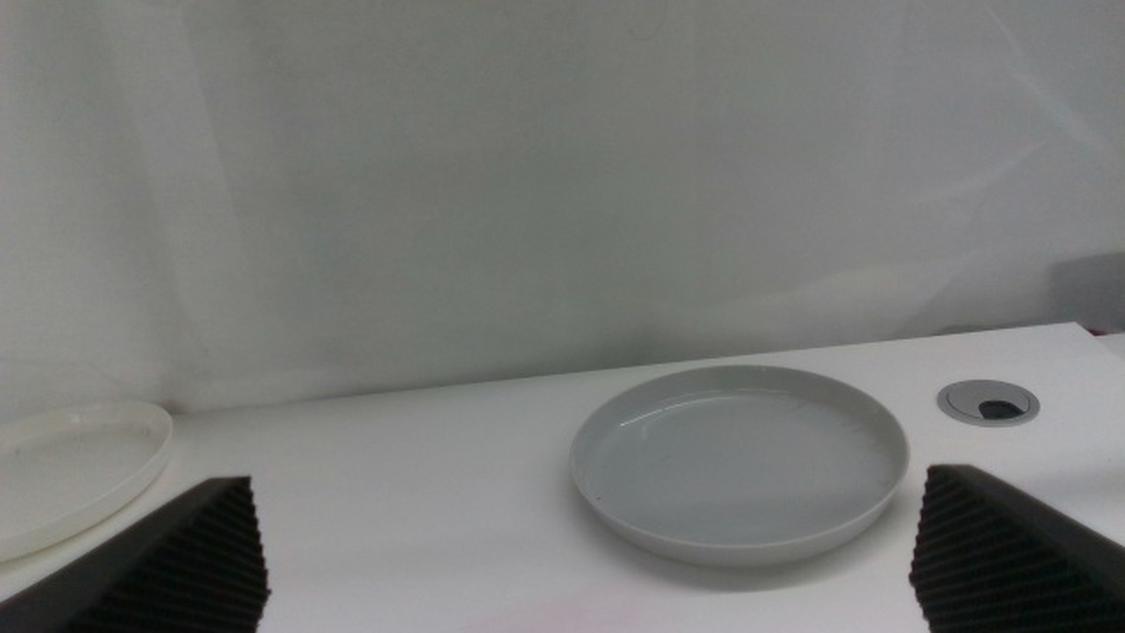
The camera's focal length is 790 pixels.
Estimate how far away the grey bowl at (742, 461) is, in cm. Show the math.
Real size ≈ 18.3 cm
Edge pixels: (570, 465), (907, 465)
Size in pixels = 907 − 570 = 337 px
Distance = focal length × real size ÷ size in pixels = 790 × 18.3 ÷ 337 = 42.9 cm
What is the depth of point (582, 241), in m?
0.58
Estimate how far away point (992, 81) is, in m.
0.55
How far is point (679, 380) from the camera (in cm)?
53.8
